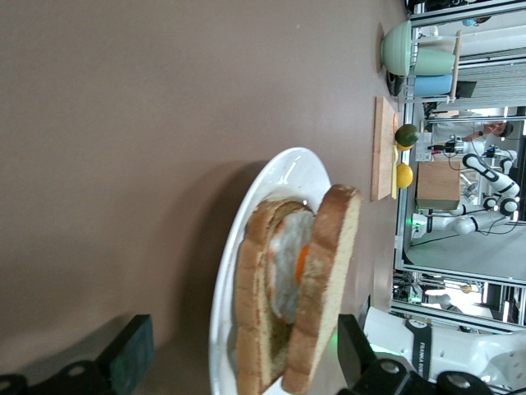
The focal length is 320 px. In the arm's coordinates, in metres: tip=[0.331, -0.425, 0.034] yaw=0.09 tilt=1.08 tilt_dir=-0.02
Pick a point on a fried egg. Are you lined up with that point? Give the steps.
Fried egg: pixel (288, 263)
Spot straight below the gripper: (179, 302)
Error right in the picture ≈ 0.079 m
Error up in the picture ≈ 0.001 m
Picture right, in the arm's axes = (cos(yaw), sin(yaw)) = (cos(0.09), sin(0.09)) = (0.996, 0.090)
Picture up, in the arm's axes = (-sin(yaw), cos(yaw)) = (-0.090, 0.996)
Move = error right · picture right + error up · picture up = 0.079 · (0.996, 0.090) + 0.001 · (-0.090, 0.996) = (0.079, 0.008) m
New position = tip + move = (0.331, -0.425) + (0.079, 0.008) = (0.410, -0.417) m
Length of the move = √(0.079² + 0.008²) = 0.079 m
Lined up (within 0.02 m)? 0.079 ≥ 0.02, so no
